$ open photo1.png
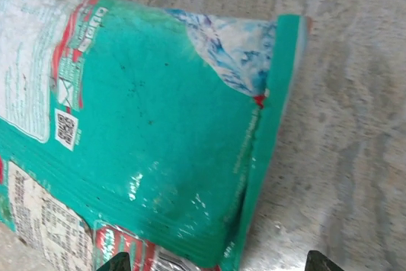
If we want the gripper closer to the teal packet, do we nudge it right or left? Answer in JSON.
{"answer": "left"}
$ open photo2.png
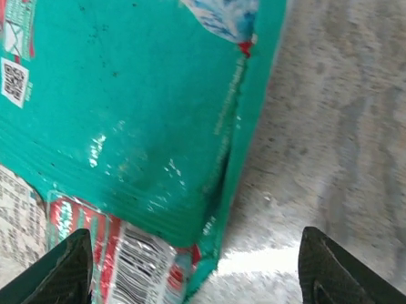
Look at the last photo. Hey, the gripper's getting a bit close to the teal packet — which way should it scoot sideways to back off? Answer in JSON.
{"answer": "right"}
